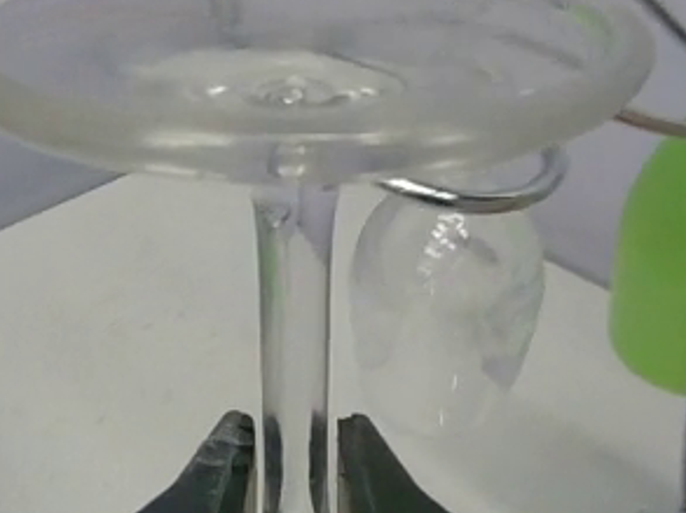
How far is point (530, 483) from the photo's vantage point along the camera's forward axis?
0.533 m

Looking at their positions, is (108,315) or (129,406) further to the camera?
(108,315)

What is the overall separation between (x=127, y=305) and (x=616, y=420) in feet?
1.144

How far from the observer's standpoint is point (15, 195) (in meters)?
0.835

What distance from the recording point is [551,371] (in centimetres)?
61.6

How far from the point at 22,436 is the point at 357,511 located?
0.500 meters

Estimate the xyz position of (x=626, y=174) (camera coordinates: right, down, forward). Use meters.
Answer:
(0.208, -0.059, 0.685)

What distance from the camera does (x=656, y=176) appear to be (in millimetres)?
334

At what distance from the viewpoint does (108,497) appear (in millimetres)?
514

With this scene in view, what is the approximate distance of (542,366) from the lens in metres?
0.620

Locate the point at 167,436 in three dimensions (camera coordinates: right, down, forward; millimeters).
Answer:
(-109, 112, 554)

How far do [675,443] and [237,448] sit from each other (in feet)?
1.638

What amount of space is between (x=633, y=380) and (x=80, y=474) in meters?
0.362

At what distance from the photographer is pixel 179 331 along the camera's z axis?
0.640 metres

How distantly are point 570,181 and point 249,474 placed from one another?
2.105ft

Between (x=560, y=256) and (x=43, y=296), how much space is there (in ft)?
1.347

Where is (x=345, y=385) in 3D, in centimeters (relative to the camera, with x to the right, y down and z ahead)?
(0.1, 8.5, 59.5)

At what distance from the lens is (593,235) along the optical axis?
28.55 inches

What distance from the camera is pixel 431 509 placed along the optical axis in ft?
0.328
